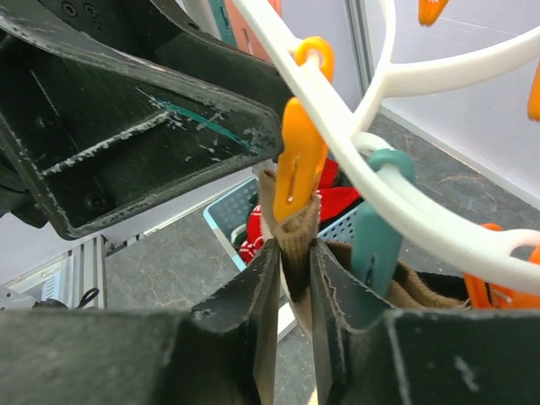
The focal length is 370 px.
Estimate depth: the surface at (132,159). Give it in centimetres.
12.7 cm
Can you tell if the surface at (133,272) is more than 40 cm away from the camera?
yes
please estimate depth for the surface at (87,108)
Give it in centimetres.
12.6 cm
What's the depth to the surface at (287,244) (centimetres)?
13.0 cm
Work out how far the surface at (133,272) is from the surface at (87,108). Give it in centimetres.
66.7 cm
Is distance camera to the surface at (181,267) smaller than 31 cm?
no
